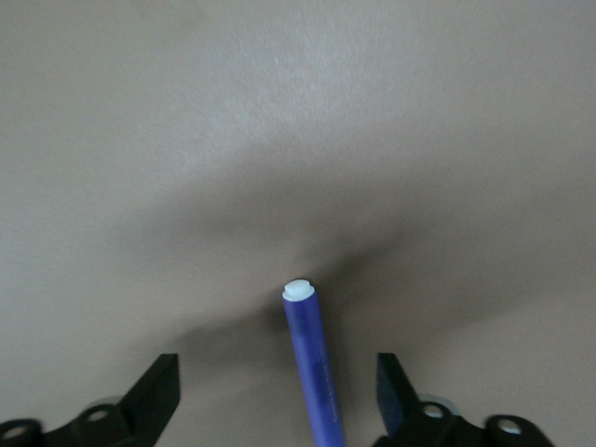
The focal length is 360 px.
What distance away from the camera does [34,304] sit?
0.564 feet

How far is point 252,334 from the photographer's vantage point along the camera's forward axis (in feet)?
0.577

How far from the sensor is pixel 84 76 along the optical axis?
0.498 feet

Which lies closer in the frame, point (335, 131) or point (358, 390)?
point (335, 131)

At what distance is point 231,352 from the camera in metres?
0.178

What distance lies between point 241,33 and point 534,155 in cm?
13.8

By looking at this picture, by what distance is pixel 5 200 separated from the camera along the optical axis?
0.162 m

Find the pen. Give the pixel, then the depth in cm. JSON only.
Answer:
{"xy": [313, 372], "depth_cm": 16.9}

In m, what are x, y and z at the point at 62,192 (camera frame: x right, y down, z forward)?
(-0.107, -0.016, 0.162)

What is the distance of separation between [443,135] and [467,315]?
87mm

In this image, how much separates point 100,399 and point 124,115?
14.1 cm

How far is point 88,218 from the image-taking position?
164 mm

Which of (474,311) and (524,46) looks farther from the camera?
(474,311)

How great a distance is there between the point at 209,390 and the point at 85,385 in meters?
0.063

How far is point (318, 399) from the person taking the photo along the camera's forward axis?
0.565 ft

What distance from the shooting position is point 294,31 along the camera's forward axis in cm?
14.9

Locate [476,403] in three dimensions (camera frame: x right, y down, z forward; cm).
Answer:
(9.0, 9.1, 18.4)
